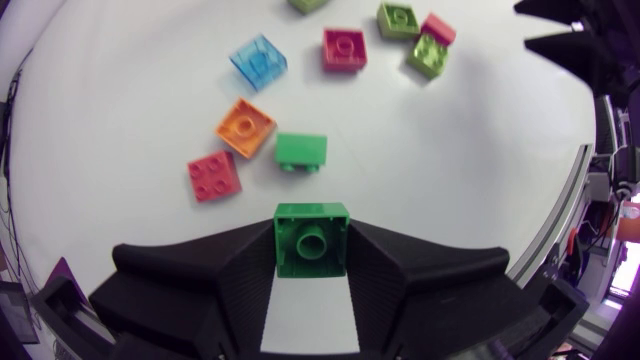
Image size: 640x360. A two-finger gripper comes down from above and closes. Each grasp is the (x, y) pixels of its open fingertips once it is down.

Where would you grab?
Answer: [[297, 185], [304, 123]]

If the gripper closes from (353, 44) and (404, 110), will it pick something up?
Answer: No

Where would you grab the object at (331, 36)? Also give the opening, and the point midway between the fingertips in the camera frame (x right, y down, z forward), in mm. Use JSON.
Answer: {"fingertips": [[307, 54], [373, 57]], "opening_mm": 55, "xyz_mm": [25, -89, 170]}

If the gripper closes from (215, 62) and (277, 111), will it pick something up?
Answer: No

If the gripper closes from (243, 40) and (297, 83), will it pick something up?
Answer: Yes

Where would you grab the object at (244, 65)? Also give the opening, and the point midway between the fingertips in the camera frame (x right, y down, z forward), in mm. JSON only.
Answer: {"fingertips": [[233, 88], [286, 48]], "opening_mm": 54, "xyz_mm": [-40, -76, 166]}

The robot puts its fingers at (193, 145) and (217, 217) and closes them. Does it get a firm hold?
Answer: Yes

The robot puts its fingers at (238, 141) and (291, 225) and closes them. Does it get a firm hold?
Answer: No

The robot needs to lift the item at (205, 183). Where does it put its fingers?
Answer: [[204, 150], [228, 205]]

